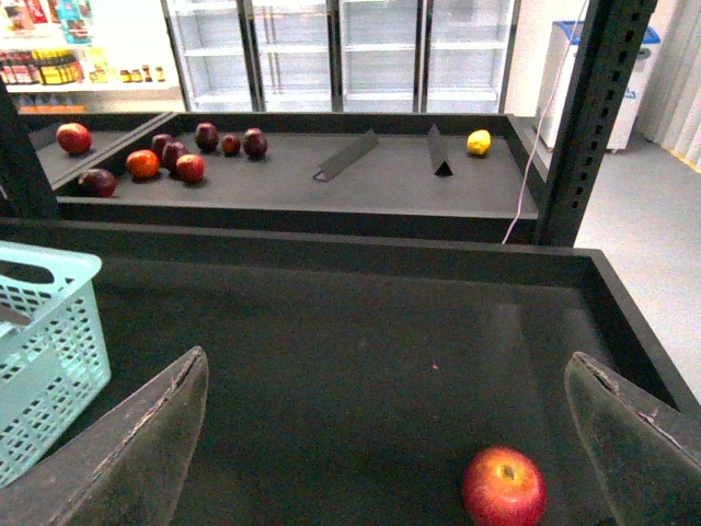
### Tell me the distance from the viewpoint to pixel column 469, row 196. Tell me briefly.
Around 109.1 cm.

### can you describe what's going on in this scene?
it looks like a shop or mock grocery area with black display bins. a red fruit sits near the gripper and a pale green basket is on the left, with more red and dark fruits and one yellow one in the bin behind. tall display cases and a shelf of colorful bottles are in the background.

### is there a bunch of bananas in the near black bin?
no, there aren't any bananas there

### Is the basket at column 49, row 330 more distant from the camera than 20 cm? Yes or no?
yes

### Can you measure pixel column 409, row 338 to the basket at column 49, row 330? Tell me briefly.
roughly 47.1 cm

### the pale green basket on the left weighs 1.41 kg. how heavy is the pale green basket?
1.41 kg

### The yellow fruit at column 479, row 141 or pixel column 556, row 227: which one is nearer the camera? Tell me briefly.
It's pixel column 556, row 227.

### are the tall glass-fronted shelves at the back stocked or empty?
they look empty

